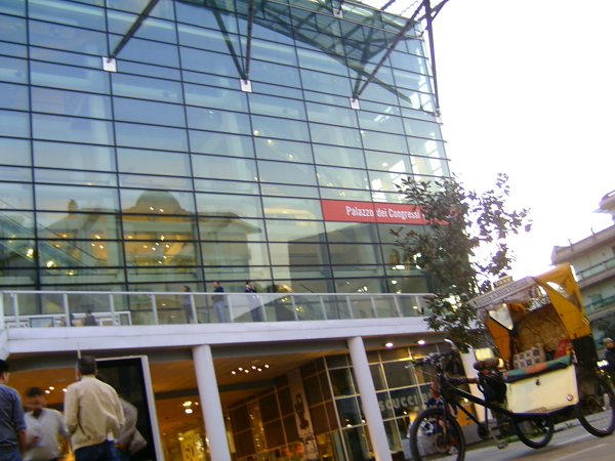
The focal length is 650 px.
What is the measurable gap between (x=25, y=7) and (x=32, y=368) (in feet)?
51.1

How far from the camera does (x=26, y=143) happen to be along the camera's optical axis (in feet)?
75.9

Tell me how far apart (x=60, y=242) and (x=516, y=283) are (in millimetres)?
16999

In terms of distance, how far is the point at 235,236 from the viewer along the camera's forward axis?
2602 cm

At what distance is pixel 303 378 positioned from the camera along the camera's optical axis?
1010 inches

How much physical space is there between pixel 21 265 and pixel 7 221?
1.61 metres

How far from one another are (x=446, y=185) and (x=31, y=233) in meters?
13.8

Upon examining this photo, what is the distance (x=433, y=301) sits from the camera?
1834 centimetres

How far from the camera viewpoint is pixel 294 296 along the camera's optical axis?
69.9 ft

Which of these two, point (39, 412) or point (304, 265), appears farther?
point (304, 265)

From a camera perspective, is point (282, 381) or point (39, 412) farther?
point (282, 381)

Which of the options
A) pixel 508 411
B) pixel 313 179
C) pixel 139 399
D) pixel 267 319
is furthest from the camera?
pixel 313 179

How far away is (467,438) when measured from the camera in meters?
19.1

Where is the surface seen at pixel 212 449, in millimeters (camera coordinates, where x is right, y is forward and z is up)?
(-2587, 17703, -5971)

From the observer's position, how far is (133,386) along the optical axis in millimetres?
12625

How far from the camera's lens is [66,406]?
5418 millimetres

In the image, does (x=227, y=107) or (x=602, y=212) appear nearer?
(x=227, y=107)

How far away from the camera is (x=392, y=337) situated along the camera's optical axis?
24.2 m

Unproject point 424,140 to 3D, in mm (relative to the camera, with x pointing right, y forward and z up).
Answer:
(6224, 34406, 4756)

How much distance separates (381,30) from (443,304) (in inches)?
866

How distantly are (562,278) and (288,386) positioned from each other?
1836cm

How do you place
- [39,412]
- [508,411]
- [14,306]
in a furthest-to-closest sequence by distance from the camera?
1. [14,306]
2. [508,411]
3. [39,412]

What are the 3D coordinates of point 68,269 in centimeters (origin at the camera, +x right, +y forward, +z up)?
(-817, 2214, -135)
